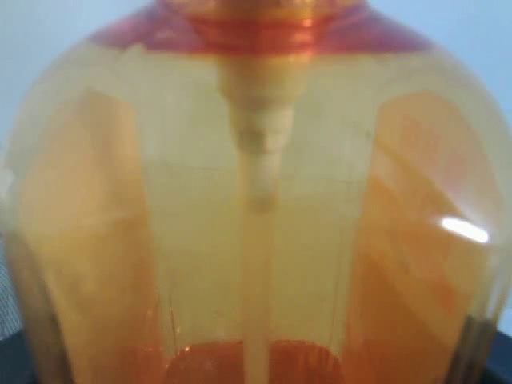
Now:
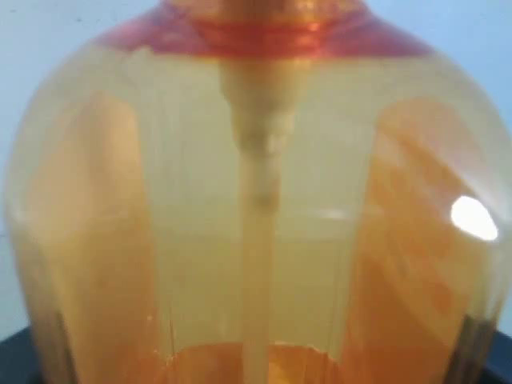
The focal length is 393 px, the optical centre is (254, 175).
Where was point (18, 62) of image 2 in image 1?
out of view
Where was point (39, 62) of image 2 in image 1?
out of view
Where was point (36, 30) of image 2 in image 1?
out of view
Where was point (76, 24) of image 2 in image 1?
out of view
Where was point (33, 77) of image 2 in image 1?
out of view
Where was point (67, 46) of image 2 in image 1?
out of view
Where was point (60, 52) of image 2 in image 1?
out of view
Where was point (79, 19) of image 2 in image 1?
out of view
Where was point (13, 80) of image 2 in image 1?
out of view
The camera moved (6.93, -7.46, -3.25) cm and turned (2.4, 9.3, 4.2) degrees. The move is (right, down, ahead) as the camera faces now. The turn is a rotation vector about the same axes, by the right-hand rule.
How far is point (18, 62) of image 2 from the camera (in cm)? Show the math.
Match in image 1: out of view, so can't triangulate
Depth ≈ 42.7 cm
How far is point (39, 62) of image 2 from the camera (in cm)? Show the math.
Match in image 1: out of view, so can't triangulate
Depth ≈ 42.5 cm
